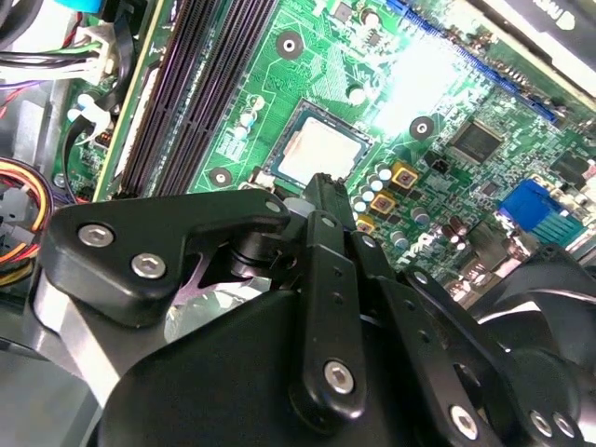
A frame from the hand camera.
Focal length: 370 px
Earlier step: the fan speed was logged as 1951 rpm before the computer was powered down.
> How much further away from here is the cpu near column 317, row 150 than the point at column 406, row 337?
10.2 centimeters
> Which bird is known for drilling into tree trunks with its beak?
The woodpecker
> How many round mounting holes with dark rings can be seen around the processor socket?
Three
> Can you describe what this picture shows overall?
A black robotic gripper with silver screws reaches over the inside of a computer. Beneath it is a green motherboard with long dark slots, small electronic components and a blue connector. Bundles of coloured wires run along the left side.
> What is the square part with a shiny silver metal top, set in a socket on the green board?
It is a computer processor (CPU).
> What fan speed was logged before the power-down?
1951 rpm
